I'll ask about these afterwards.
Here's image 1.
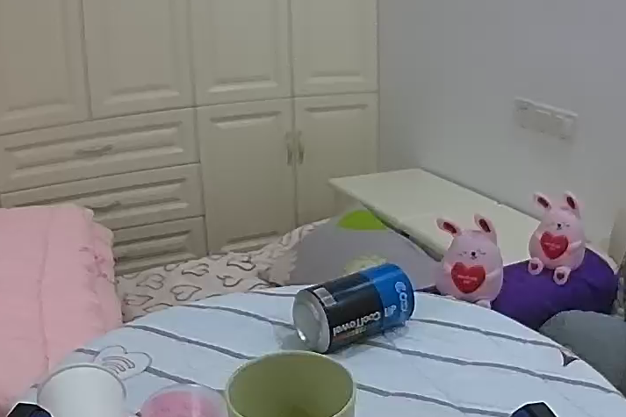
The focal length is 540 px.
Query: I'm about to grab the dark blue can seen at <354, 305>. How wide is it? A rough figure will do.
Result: Approx. 6 centimeters
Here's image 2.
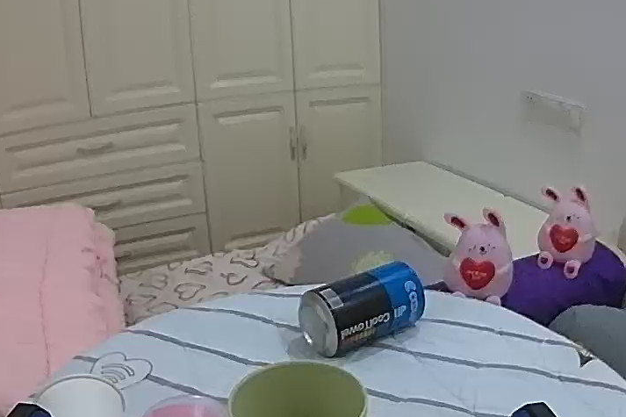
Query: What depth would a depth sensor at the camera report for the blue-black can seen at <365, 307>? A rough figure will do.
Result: Approx. 48 centimeters
